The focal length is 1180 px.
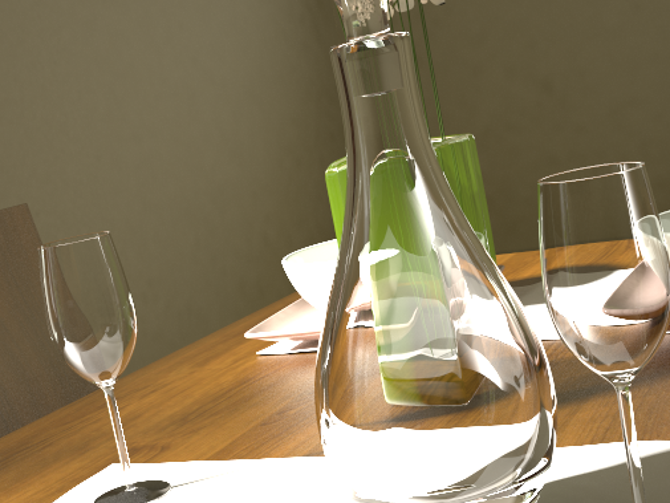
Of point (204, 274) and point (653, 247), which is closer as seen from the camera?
point (653, 247)

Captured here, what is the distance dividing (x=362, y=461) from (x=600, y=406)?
1.27 feet

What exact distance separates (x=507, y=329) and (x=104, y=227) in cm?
437

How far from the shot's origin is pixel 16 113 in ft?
15.0

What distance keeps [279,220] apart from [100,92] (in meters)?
1.50

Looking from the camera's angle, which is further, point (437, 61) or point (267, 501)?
point (437, 61)

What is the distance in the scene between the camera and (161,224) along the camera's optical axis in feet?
17.4

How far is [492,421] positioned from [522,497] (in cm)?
6

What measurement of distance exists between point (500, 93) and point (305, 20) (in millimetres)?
1175

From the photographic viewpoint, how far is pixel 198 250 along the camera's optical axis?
5.55 metres

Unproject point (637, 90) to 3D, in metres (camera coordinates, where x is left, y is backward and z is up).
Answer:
(-1.60, -6.39, 0.85)

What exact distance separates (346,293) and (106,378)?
335 millimetres

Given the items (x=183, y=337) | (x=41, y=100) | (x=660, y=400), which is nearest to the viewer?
(x=660, y=400)

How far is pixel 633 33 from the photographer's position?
634cm

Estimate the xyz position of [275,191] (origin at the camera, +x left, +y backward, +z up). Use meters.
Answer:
(0.32, -6.25, 0.31)

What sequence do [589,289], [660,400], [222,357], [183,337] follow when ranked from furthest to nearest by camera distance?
[183,337] > [222,357] > [660,400] > [589,289]

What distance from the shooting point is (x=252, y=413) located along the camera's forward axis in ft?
4.06

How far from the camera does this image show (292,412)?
1.21 metres

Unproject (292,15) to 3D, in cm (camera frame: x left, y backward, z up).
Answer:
(24, -661, 131)

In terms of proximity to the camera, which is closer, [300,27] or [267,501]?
[267,501]

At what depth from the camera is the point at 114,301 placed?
0.97 metres

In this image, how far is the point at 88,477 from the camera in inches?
43.8

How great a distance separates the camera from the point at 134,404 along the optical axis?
4.52 ft
